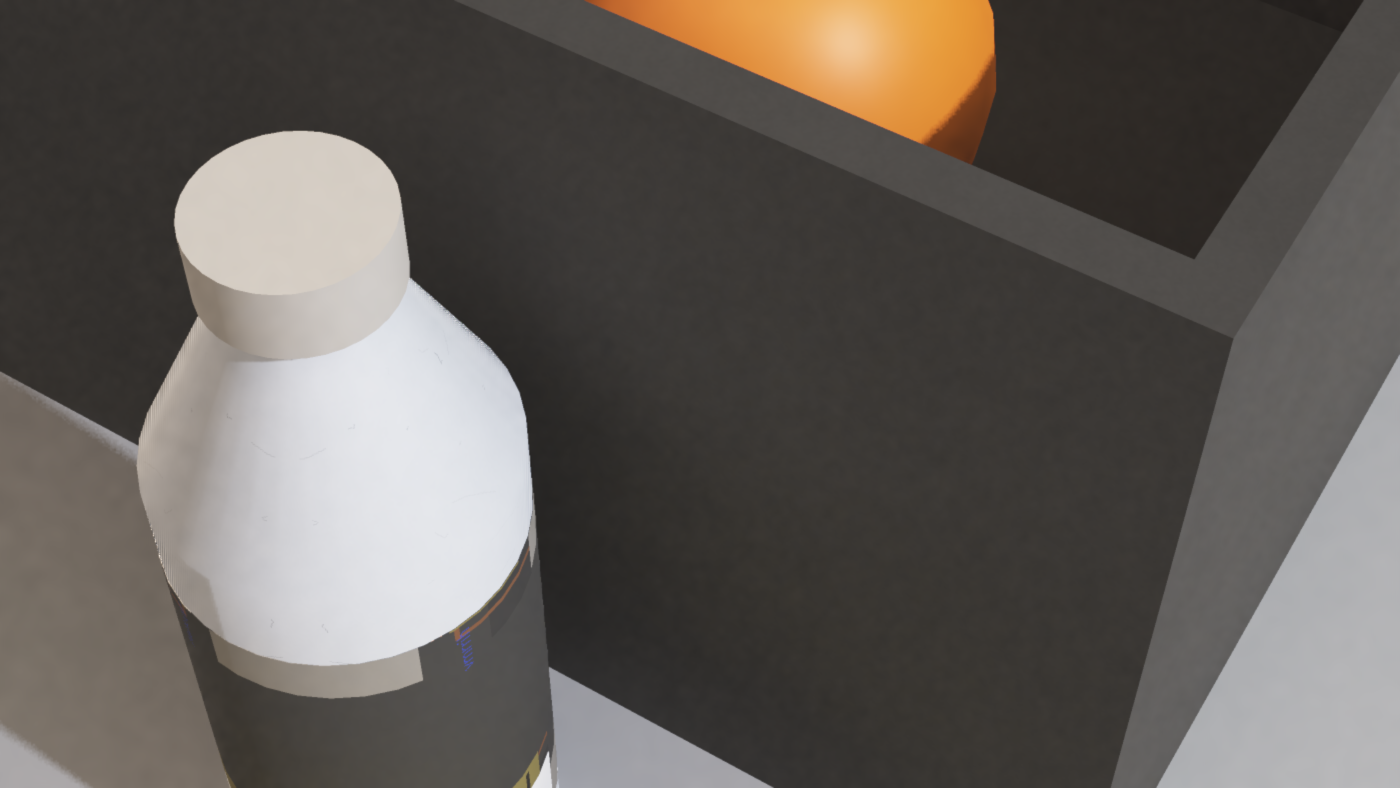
Euclidean distance the spot at column 1347, row 772 to the bottle at column 343, row 493 (cm): 21.9
Euclidean distance the spot at column 545, row 546 to the spot at column 1149, row 572 (cm): 13.1
Euclidean distance the spot at column 294, row 382 to the spot at column 1385, row 23 (cm): 16.0
Euclidean distance the spot at column 1159, row 51 to the spot at column 1226, row 113 (cm): 2.5
the bottle at column 343, row 493 z distance from camera (cm): 33.0
the spot at column 1159, row 51 depth value (cm): 57.2
the spot at column 1226, row 113 range from camera (cm): 55.9
